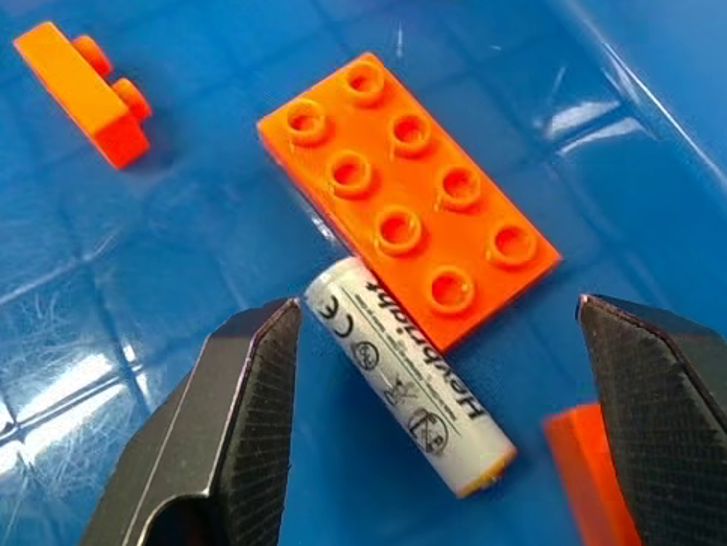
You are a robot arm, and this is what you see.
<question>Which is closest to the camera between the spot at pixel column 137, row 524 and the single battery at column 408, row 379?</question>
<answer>the spot at pixel column 137, row 524</answer>
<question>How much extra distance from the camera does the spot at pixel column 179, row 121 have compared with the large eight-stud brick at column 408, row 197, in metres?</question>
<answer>0.023 metres</answer>
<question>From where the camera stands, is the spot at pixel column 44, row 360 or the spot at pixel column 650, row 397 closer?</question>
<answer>the spot at pixel column 650, row 397</answer>
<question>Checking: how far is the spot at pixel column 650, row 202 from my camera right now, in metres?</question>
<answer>0.129 metres</answer>
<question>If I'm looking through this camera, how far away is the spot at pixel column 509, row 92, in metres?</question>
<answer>0.139 metres</answer>
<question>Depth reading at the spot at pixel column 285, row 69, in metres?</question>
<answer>0.144 metres</answer>
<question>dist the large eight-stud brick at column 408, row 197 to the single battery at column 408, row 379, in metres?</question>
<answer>0.036 metres</answer>
